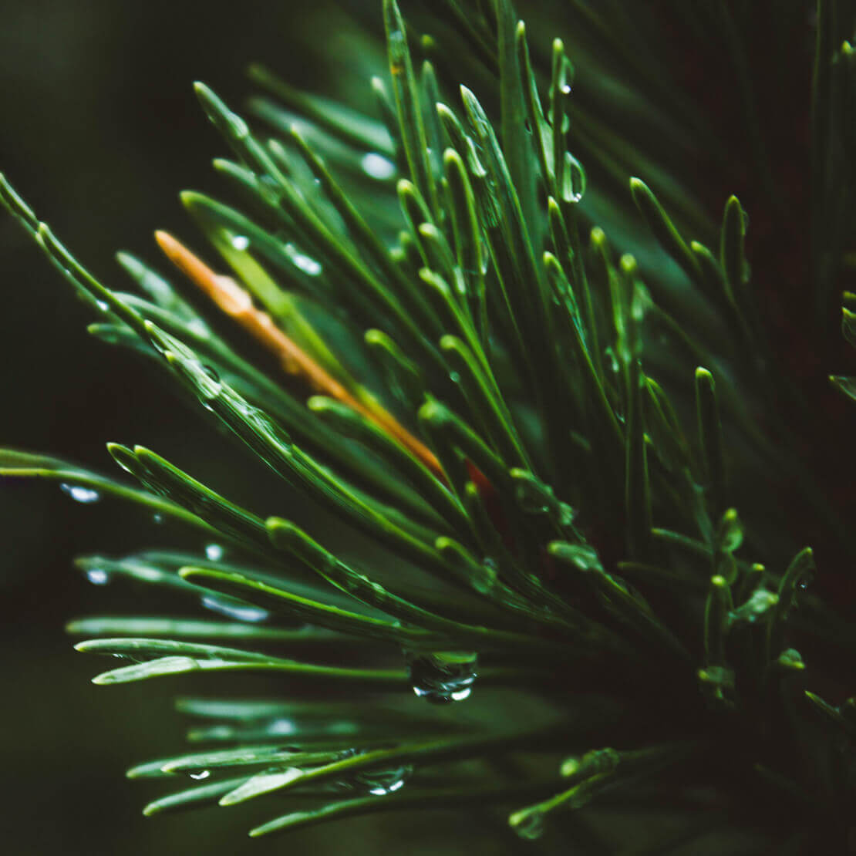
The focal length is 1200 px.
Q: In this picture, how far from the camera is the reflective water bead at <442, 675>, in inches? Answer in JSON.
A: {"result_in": 2.4}
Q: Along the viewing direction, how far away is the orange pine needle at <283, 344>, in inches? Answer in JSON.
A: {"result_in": 2.8}
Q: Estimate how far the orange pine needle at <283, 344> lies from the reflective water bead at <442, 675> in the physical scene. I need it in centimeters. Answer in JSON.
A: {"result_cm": 2.2}
